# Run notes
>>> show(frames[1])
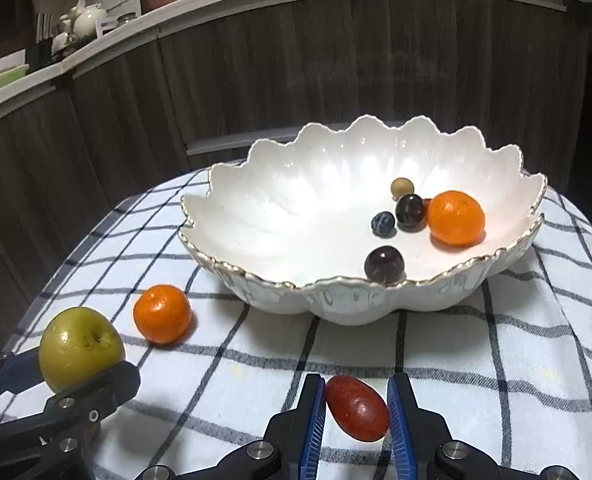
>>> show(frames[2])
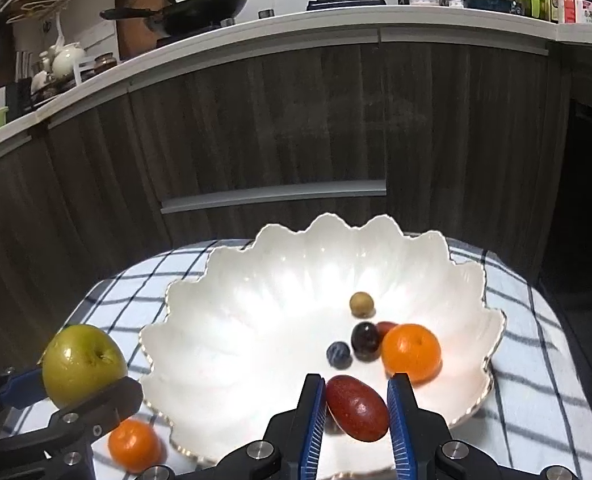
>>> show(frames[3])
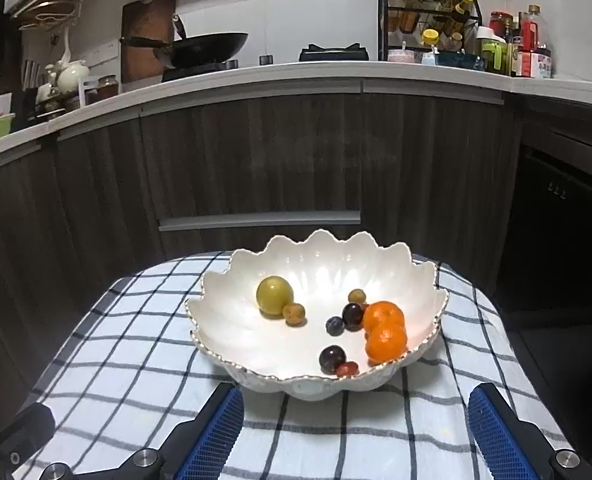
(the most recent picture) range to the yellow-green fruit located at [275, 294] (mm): 418
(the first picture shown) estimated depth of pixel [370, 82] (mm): 708
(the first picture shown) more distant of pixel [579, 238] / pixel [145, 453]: pixel [579, 238]
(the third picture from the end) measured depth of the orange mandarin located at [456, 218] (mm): 238
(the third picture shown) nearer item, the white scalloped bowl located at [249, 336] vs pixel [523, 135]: white scalloped bowl located at [249, 336]
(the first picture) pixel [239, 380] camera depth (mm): 203
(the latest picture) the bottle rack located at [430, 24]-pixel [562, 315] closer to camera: pixel [562, 315]
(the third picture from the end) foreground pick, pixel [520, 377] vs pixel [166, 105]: pixel [520, 377]
